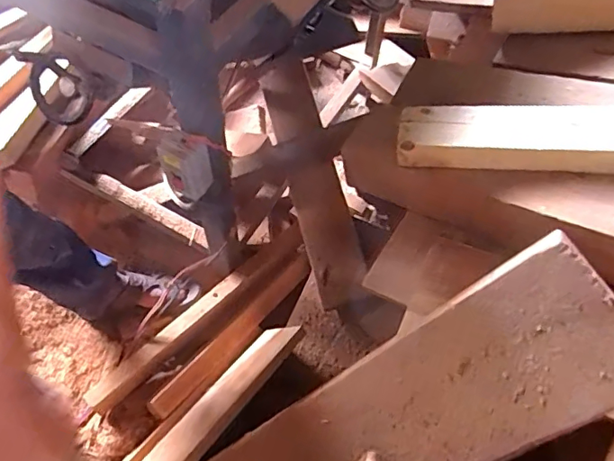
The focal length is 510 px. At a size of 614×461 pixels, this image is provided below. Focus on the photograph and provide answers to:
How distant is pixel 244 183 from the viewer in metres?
1.134

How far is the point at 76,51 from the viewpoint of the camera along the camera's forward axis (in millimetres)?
824

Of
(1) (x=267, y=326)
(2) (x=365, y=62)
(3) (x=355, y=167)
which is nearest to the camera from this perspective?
(3) (x=355, y=167)

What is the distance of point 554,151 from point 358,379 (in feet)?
1.198

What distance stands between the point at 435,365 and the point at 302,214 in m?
0.567

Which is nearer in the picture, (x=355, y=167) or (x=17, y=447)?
(x=17, y=447)

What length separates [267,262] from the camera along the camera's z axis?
3.837ft

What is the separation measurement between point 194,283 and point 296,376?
32.1 cm

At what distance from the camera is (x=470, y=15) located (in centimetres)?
117.1

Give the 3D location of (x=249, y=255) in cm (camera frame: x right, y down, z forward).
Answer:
(-13.2, 5.7, 117.1)

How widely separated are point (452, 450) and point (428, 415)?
45mm

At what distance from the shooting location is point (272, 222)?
1.214m

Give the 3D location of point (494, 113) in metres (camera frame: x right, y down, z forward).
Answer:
(0.244, -0.152, 0.658)

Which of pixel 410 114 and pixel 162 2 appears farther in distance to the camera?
pixel 410 114

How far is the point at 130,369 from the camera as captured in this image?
0.965 meters

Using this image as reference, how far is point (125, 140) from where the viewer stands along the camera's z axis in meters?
1.216

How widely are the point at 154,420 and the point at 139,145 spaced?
2.077 ft

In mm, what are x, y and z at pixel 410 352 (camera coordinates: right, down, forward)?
(121, 143, 592)

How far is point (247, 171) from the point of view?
107.3 centimetres

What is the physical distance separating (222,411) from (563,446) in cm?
53.1

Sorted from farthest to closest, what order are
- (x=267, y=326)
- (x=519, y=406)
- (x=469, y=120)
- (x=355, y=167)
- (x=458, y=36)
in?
(x=458, y=36)
(x=267, y=326)
(x=355, y=167)
(x=469, y=120)
(x=519, y=406)

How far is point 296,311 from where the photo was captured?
1.060 meters

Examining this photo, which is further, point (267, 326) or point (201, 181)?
point (267, 326)
